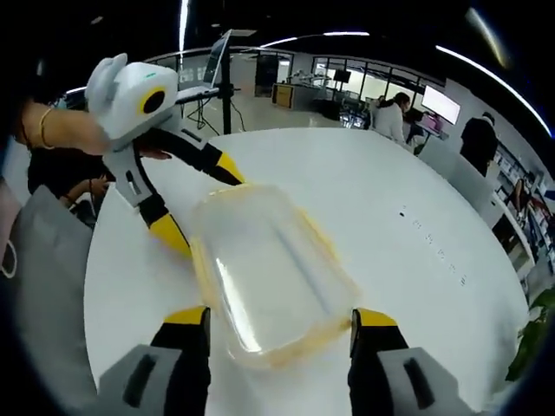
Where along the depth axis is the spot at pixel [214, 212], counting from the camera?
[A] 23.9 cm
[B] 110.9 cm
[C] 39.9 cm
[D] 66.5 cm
A
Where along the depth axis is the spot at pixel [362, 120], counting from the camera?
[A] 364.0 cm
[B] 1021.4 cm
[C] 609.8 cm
A
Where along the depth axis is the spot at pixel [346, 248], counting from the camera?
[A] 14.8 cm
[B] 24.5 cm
B
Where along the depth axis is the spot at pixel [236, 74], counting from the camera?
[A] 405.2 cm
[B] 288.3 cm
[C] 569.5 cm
A
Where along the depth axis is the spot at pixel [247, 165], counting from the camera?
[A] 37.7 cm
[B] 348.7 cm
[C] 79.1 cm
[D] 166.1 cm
A
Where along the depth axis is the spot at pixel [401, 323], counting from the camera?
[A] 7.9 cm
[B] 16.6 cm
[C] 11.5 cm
B
